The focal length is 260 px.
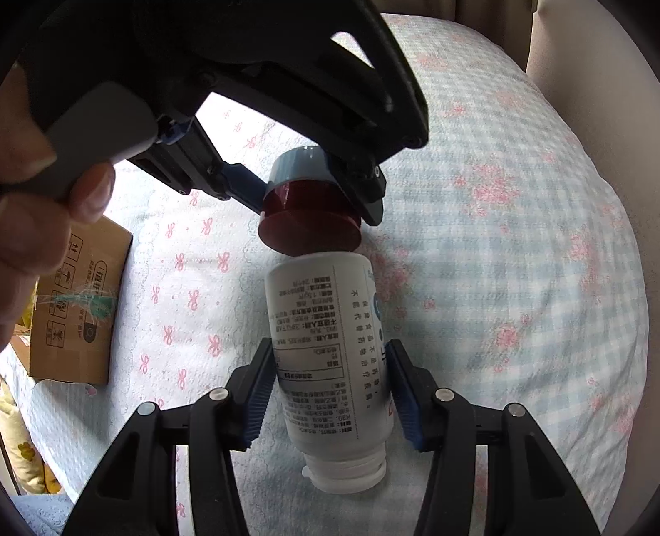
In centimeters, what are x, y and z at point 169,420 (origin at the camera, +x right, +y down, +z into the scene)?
(-5.3, 4.9, 6.0)

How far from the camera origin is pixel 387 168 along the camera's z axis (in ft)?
0.568

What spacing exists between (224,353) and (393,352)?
0.371 feet

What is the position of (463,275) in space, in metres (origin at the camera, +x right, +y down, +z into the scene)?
(0.080, 0.004, 0.138)

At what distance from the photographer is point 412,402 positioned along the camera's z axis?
0.071 meters

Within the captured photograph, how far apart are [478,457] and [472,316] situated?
0.087 meters

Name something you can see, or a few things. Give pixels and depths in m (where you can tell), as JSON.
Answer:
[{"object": "brown cardboard box", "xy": [80, 305]}, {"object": "grey-topped dark red jar", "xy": [308, 209], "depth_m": 0.109}, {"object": "white pill bottle", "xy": [329, 342], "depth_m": 0.090}, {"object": "beige wall", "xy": [621, 59]}]

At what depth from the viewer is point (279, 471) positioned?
4.48 inches

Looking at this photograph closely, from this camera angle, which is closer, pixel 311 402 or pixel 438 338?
pixel 311 402

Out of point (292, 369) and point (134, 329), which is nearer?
point (292, 369)

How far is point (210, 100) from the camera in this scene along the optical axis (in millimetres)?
268

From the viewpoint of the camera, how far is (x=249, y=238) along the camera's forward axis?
0.178 m

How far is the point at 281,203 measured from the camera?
11.2cm

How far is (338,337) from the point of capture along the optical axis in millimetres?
91

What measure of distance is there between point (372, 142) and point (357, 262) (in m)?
0.047

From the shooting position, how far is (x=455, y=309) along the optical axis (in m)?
0.133

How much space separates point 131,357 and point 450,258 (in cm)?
26.4
